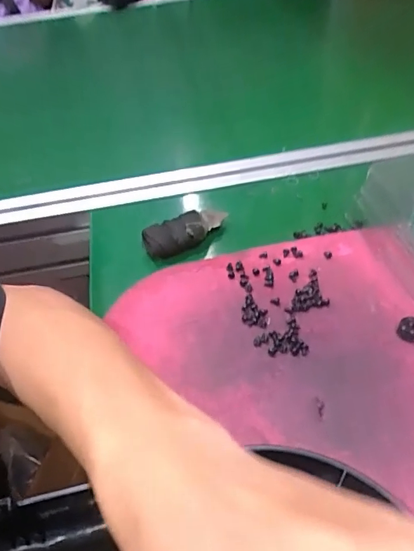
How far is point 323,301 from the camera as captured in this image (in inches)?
12.68

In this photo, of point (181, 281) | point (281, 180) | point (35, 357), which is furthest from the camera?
point (281, 180)

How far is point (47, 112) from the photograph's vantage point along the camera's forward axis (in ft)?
3.85

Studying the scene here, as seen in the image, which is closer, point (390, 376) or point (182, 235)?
point (390, 376)

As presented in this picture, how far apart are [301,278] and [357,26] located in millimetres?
782

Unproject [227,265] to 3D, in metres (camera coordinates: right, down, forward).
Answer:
(0.015, -0.007, 0.354)

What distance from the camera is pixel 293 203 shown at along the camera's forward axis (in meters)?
0.42

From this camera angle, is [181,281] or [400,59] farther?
[400,59]

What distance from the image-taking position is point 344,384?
276 millimetres

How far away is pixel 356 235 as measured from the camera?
1.208 feet

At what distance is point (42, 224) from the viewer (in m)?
0.45

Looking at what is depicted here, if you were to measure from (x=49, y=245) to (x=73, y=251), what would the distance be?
0.088ft

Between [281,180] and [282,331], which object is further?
[281,180]

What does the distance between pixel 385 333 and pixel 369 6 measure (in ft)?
2.68

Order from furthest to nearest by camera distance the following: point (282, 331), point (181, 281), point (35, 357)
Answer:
1. point (181, 281)
2. point (282, 331)
3. point (35, 357)

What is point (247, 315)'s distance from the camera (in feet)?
1.04

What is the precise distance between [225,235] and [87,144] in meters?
0.94

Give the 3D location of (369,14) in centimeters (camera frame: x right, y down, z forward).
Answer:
(30.4, -49.1, 91.0)

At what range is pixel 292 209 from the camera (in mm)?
416

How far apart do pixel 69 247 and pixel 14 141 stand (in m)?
0.83

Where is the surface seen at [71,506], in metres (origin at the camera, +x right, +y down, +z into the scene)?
(-0.061, 0.104, 0.205)

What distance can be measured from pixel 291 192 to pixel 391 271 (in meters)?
0.13

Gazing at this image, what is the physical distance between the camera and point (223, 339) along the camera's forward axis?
0.995 feet
